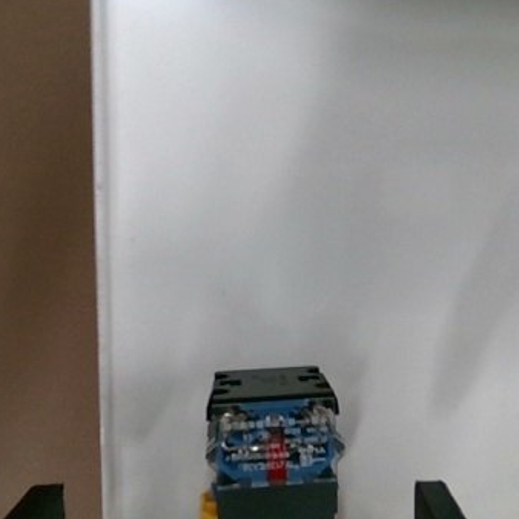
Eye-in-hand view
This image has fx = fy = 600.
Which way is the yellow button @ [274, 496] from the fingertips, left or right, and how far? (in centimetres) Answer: right by 0.9
